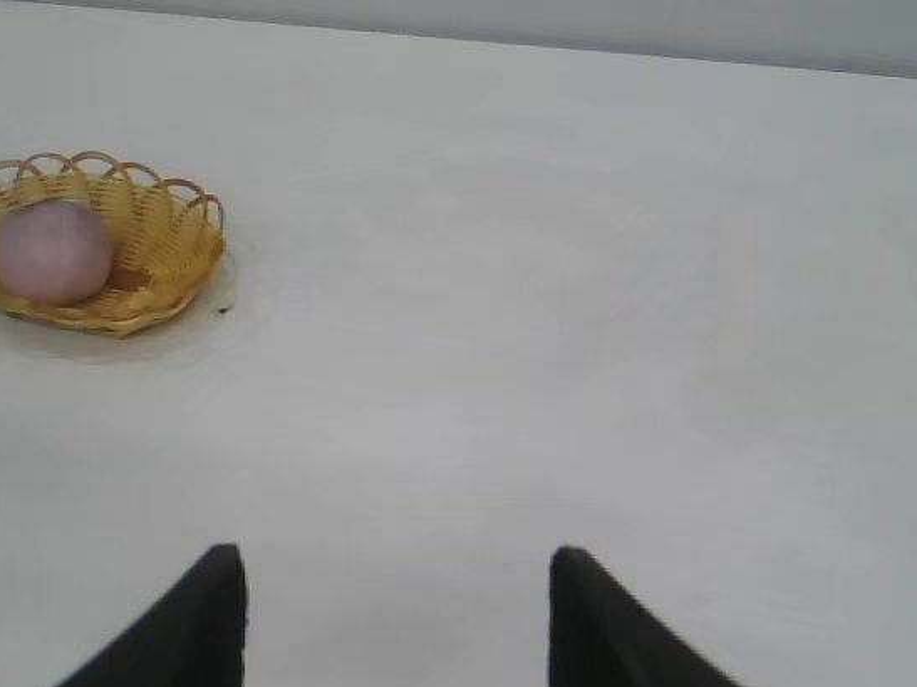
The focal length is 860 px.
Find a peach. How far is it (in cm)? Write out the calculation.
Position in the image: (54, 253)
Opposite edges: (51, 200), (51, 302)
Size in pixels = 302 - 200 = 102 px
True size ≈ 5.5 cm
Distance from the camera = focal length · true size / size in pixels = 860 · 5.5 / 102 = 46.4 cm
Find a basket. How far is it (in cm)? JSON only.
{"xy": [171, 253], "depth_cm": 48.9}
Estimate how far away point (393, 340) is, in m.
0.455
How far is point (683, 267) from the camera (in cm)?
49.0
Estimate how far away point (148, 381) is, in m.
0.439
